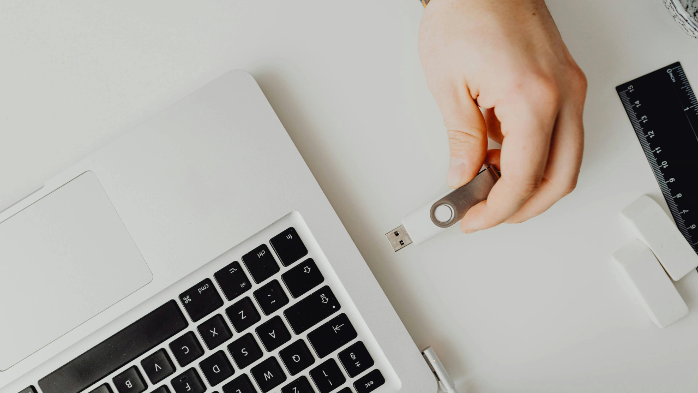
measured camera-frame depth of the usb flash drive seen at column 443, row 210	292 mm
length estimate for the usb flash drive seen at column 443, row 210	78 mm
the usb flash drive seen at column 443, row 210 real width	18 mm
